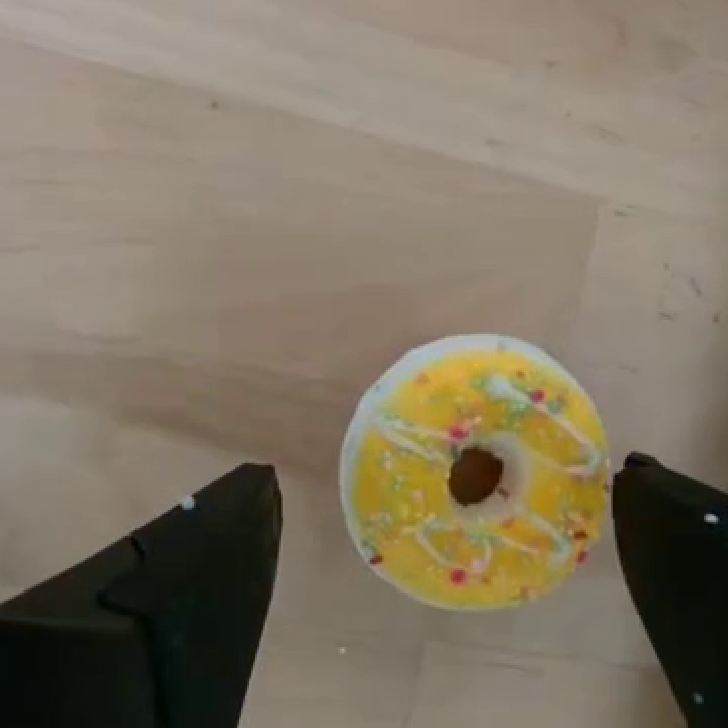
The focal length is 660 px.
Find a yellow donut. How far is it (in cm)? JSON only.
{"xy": [472, 453], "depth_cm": 11.7}
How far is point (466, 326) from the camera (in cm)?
12.6
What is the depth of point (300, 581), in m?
0.124
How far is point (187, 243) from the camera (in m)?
0.117
